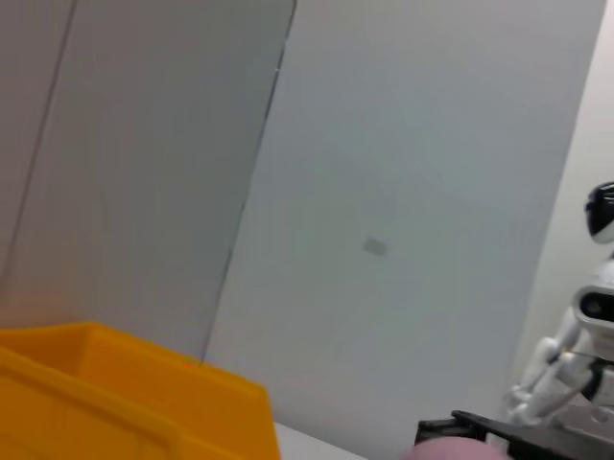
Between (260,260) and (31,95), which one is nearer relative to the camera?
(31,95)

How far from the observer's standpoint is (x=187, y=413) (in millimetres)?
499

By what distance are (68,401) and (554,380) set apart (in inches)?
63.91

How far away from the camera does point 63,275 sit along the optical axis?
0.509 meters

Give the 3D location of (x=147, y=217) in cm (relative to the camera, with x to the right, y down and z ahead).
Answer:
(-15.9, -1.6, 60.8)

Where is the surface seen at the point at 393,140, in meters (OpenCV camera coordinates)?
(0.125, -0.124, 0.785)

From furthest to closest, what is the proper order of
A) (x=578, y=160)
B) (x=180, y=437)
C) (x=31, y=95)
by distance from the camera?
(x=578, y=160) → (x=31, y=95) → (x=180, y=437)

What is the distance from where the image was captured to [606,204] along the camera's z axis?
1.850 m

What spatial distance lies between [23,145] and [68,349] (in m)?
0.185

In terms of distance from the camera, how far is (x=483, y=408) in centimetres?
73.3

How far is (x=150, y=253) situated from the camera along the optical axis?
63.2 centimetres

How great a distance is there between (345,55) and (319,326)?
1.236 ft

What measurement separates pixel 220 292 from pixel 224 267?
0.038m

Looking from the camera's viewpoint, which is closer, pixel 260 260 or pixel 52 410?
pixel 52 410

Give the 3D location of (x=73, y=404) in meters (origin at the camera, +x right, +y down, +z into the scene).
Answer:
(-0.150, 0.114, 0.389)

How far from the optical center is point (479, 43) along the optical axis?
2.523ft

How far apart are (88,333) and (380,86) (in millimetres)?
492

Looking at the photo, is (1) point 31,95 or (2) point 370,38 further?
(2) point 370,38

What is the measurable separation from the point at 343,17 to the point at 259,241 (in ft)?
1.095

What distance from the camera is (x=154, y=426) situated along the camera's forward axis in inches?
14.32

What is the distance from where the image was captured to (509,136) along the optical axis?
2.454 ft

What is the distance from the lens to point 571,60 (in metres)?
0.740

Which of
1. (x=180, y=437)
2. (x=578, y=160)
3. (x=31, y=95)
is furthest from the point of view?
(x=578, y=160)
